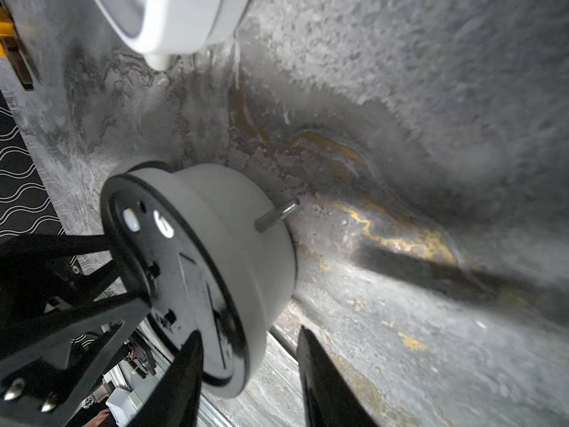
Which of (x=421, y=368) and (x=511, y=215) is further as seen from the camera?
(x=421, y=368)

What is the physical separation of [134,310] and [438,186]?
161mm

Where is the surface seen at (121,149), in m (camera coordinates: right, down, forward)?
(-0.150, -0.055, 0.200)

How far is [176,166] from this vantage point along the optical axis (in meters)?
0.162

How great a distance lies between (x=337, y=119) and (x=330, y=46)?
2.3 cm

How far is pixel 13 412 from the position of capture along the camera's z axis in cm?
10.2

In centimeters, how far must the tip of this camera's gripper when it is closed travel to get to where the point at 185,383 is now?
3.2

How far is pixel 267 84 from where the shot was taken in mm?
103

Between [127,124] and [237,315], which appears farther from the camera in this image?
[127,124]

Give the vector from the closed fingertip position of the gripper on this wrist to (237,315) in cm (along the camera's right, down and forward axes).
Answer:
(-0.7, -1.2, -0.3)

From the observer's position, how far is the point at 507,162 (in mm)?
75

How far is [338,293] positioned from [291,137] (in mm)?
76

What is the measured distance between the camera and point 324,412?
68mm

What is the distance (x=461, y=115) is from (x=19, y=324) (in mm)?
203

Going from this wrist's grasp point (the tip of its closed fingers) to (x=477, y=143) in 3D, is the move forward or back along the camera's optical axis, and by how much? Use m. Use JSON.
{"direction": "back", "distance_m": 0.018}

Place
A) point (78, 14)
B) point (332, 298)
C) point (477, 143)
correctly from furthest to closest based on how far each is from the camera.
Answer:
point (78, 14), point (332, 298), point (477, 143)

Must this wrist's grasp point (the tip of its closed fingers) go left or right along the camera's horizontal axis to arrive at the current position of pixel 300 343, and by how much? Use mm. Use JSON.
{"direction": "right", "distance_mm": 18}

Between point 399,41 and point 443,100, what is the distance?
0.070ft

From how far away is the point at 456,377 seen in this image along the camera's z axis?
0.109m

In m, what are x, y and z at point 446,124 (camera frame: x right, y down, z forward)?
(0.048, -0.025, 0.079)

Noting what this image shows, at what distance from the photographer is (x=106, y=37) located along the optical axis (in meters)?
0.153

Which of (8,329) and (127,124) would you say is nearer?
(8,329)

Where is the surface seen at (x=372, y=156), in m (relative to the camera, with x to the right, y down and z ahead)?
(0.031, -0.020, 0.093)

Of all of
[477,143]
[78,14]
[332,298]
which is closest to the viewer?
[477,143]

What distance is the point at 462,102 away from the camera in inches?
2.96

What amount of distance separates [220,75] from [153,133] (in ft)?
0.264

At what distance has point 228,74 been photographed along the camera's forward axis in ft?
0.366
